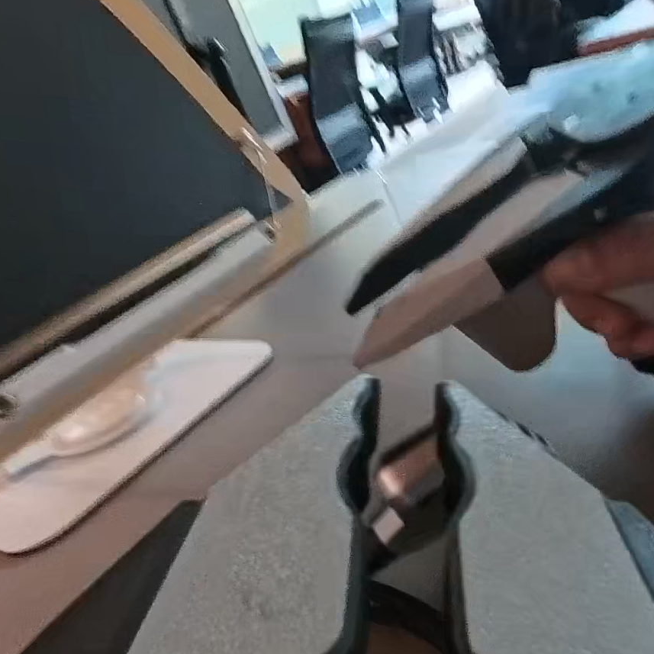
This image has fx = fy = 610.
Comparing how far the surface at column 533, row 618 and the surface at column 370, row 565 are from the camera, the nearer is the surface at column 533, row 618.
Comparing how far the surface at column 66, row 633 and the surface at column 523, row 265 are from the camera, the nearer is the surface at column 66, row 633.
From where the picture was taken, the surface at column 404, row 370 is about 15.2 in away.
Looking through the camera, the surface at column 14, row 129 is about 14.8 in away.
